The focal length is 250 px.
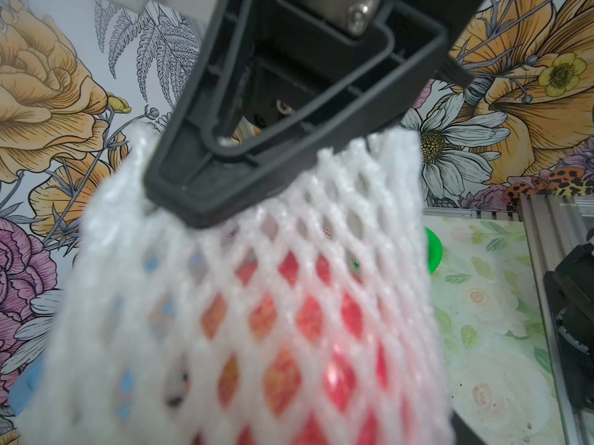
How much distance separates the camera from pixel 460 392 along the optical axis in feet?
1.160

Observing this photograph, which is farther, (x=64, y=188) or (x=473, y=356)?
(x=64, y=188)

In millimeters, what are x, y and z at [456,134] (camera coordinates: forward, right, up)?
(546, 359, 188)

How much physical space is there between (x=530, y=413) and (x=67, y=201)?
793mm

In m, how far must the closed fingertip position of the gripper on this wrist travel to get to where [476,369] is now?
0.407

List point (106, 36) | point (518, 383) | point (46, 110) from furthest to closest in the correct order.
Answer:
point (106, 36)
point (46, 110)
point (518, 383)

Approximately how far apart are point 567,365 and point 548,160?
380mm

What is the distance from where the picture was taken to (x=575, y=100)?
0.423 m

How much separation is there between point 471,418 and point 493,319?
149 millimetres

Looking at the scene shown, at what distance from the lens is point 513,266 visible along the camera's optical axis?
0.454 metres

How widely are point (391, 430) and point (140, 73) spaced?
2.370 feet

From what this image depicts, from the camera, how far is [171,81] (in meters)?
0.623

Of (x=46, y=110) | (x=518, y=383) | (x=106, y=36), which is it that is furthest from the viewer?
(x=106, y=36)

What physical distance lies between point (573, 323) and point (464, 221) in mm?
265

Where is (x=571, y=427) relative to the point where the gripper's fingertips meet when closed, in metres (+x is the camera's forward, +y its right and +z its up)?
(0.202, 0.330, -0.185)

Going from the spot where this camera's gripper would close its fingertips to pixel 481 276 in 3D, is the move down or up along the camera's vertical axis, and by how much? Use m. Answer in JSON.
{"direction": "down", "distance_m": 0.047}

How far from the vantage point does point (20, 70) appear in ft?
1.377

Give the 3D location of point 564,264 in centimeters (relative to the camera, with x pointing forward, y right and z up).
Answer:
(29.9, 33.2, -4.8)

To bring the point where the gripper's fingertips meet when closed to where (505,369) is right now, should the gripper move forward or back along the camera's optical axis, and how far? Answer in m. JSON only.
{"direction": "forward", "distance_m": 0.259}

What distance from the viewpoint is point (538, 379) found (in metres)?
0.337

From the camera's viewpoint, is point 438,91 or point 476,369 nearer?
point 476,369

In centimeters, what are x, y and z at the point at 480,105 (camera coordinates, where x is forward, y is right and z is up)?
(49.2, 37.6, 22.4)

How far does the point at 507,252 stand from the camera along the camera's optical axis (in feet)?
1.568

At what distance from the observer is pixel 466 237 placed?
1.739ft

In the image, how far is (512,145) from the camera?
0.510 metres

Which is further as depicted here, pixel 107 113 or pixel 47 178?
pixel 107 113

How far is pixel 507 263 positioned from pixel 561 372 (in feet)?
0.589
